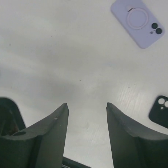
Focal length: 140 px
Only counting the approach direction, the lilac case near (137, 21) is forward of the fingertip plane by 0.295 metres.
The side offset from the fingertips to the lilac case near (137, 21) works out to 0.133 metres right.
